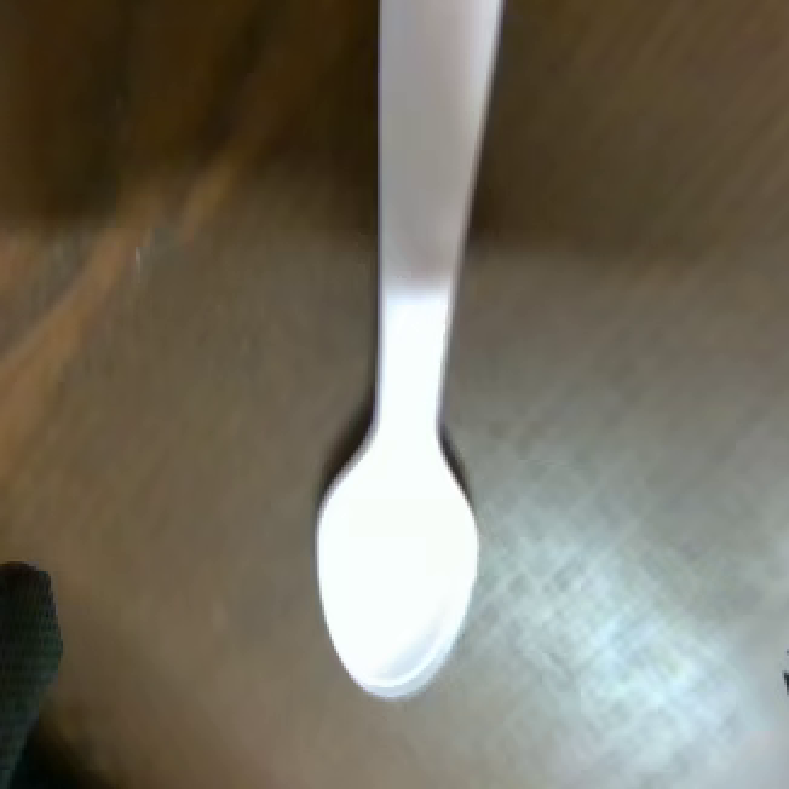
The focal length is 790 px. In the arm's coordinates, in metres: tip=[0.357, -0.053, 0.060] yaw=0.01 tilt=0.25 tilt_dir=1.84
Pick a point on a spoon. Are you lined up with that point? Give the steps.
Spoon: pixel (395, 519)
Going straight down, the gripper lands at: (441, 453)
Offset right in the picture ≈ -0.009 m
Offset up in the picture ≈ -0.015 m
Picture right, in the arm's axes = (cos(yaw), sin(yaw)) = (cos(0.01), sin(0.01)) = (1.000, 0.010)
Picture up, in the arm's axes = (-sin(yaw), cos(yaw)) = (-0.010, 1.000)
Move = offset right × picture right + offset up × picture up = -0.009 × (1.000, 0.010) + (-0.015) × (-0.010, 1.000) = (-0.009, -0.015) m
Goal = tip + move = (0.357, -0.053) + (-0.009, -0.015) = (0.348, -0.068) m
Distance to move = √((-0.009)² + (-0.015)²) = 0.017 m
Lined up (within 0.02 m)? 0.017 < 0.02, so yes
